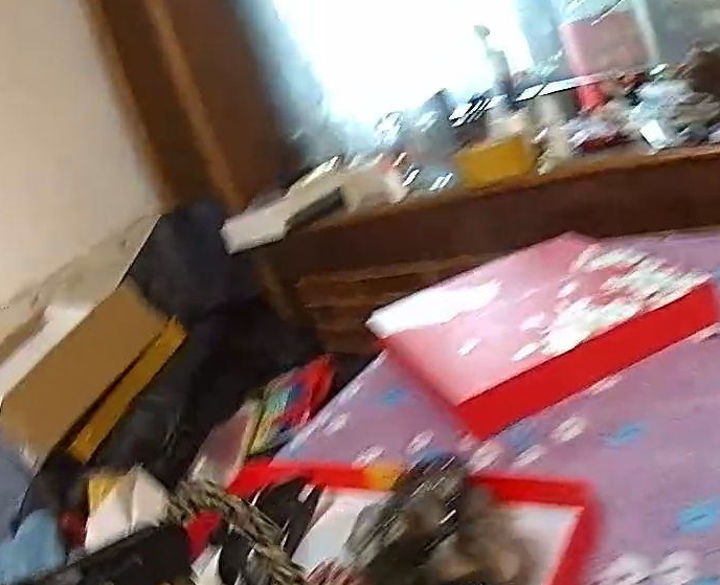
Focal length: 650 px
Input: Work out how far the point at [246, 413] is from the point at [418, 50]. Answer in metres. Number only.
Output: 0.75
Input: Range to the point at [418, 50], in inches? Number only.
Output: 45
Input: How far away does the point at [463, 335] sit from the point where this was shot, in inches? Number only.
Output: 20
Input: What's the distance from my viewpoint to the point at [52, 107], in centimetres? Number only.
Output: 158
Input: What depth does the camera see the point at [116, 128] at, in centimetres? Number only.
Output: 172
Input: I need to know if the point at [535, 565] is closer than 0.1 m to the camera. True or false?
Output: false
